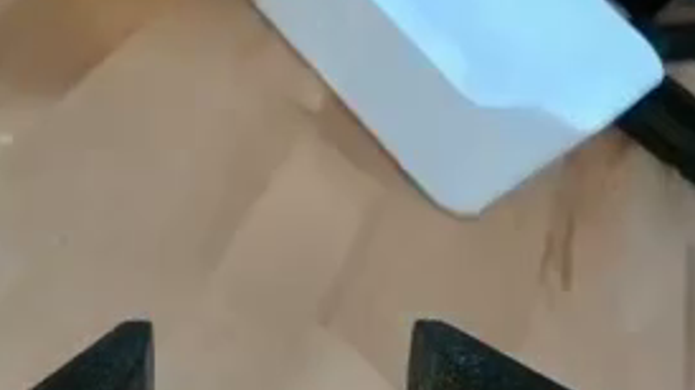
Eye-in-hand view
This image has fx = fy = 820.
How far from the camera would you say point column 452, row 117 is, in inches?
Roughly 16 inches.
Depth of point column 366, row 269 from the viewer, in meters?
Roughly 0.38 meters.
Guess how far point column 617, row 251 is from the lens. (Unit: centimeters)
Roughly 51 centimeters.
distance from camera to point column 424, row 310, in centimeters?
Roughly 39 centimeters.
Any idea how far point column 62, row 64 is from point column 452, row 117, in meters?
Roughly 0.19 meters.
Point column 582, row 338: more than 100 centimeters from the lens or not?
No.
